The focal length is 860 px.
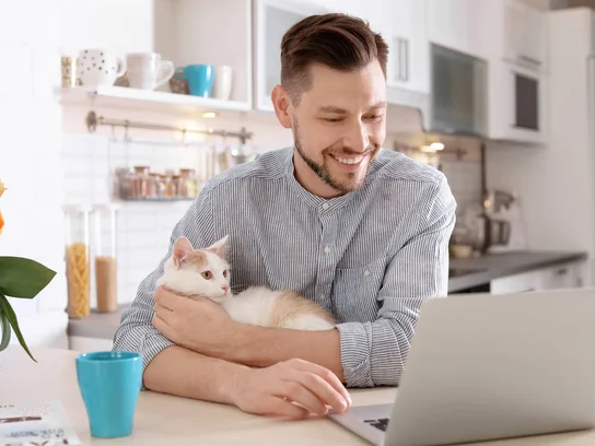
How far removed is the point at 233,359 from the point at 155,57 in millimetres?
1430

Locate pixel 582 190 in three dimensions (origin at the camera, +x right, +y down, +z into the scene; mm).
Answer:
(1552, -176, 4717)

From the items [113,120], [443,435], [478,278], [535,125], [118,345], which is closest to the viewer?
[443,435]

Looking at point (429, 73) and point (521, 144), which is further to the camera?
point (521, 144)

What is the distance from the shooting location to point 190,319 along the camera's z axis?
4.70ft

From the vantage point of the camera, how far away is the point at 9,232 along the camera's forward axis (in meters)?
2.25

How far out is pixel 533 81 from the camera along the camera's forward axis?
15.4 ft

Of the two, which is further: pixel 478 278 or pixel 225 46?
pixel 478 278

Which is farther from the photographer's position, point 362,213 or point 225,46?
point 225,46

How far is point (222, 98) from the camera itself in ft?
9.33

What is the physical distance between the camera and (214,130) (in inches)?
123

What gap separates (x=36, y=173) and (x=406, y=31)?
73.9 inches

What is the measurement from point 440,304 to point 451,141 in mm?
3878

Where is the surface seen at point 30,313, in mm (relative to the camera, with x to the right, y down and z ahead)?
(-719, 243, 2322)

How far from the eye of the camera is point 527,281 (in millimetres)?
4098

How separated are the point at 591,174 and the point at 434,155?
871 millimetres

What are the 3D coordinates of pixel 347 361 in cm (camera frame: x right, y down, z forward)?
(8, 22, 140)

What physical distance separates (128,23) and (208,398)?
1.81 metres

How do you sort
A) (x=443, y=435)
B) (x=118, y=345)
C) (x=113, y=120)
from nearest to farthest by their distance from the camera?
(x=443, y=435) → (x=118, y=345) → (x=113, y=120)

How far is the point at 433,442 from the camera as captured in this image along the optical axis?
106 centimetres

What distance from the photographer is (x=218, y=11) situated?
295 centimetres

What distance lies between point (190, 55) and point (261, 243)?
59.0 inches

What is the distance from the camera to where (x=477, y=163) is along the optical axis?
5027mm
